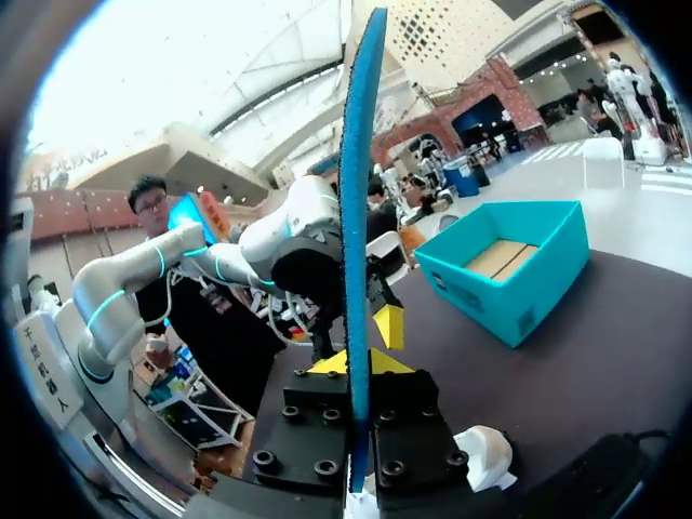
Between the surface at <402, 197> and the surface at <230, 426>, the one that comes first in depth is the surface at <230, 426>.
Measured point to point, the surface at <487, 137> and the surface at <285, 160> are 6.2 meters apart.
The range from the camera to the surface at <487, 137> is 4.7 meters.
In the comparison between the surface at <441, 120> and the surface at <493, 328>, the closer to the camera is the surface at <493, 328>.
From the viewpoint, the surface at <285, 160> is farther than the surface at <229, 430> by approximately 5.3 meters.
In the real scene, the surface at <229, 430> and the surface at <493, 328> are separated by 2.2 meters, point to point.
